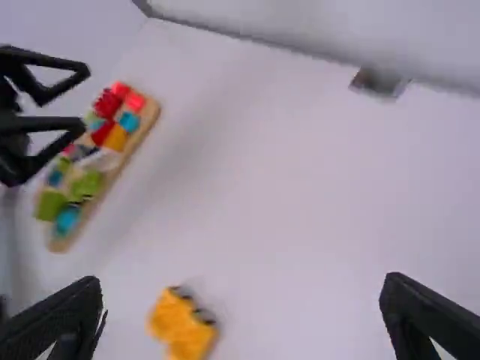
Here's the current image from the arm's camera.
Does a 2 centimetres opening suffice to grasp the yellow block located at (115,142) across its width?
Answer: no
